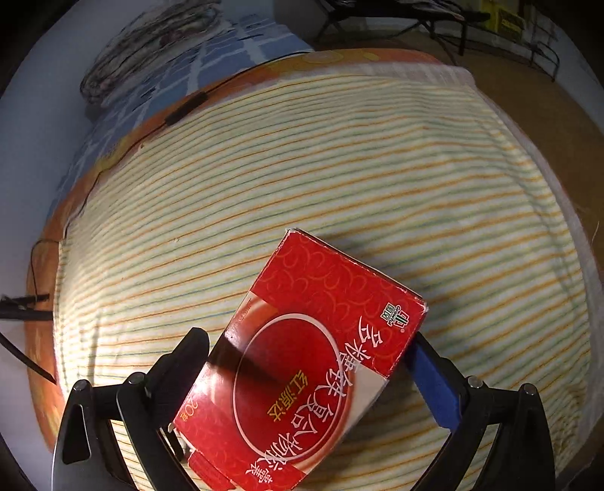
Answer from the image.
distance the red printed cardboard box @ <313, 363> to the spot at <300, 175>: 0.109 m
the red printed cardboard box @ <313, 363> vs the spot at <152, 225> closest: the red printed cardboard box @ <313, 363>
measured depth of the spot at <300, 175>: 0.140 m
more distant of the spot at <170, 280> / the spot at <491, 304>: the spot at <170, 280>
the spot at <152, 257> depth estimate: 0.144 m
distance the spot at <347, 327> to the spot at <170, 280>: 0.116 m
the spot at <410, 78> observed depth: 0.161 m
